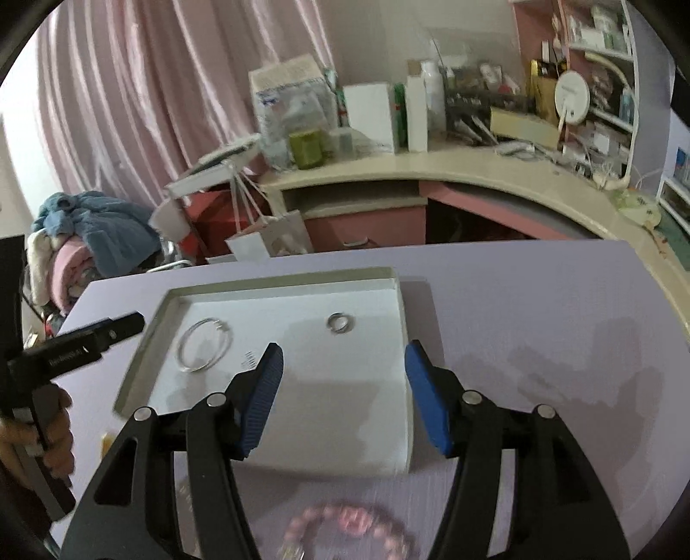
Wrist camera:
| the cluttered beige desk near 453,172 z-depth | 50.3 cm. |
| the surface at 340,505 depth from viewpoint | 13.7 cm. |
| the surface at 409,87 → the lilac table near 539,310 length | 55.8 cm. |
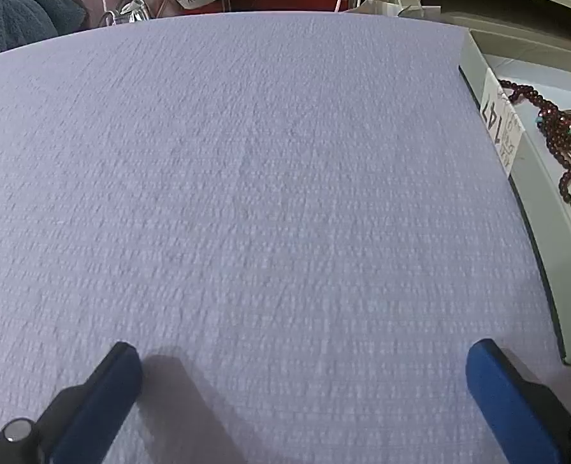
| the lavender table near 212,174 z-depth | 16.3 cm. |
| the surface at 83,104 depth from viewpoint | 20.7 cm. |
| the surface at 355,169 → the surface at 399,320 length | 6.8 cm. |
